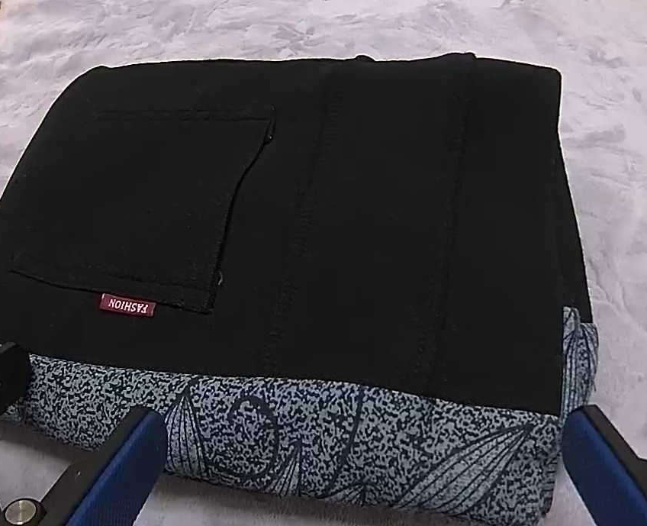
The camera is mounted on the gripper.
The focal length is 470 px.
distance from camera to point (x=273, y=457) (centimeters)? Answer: Around 13.0 centimeters.
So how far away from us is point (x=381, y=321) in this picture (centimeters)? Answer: Around 14.6 centimeters.
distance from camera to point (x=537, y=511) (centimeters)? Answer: Around 10.8 centimeters.
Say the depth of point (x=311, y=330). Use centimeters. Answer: Around 14.7 centimeters.
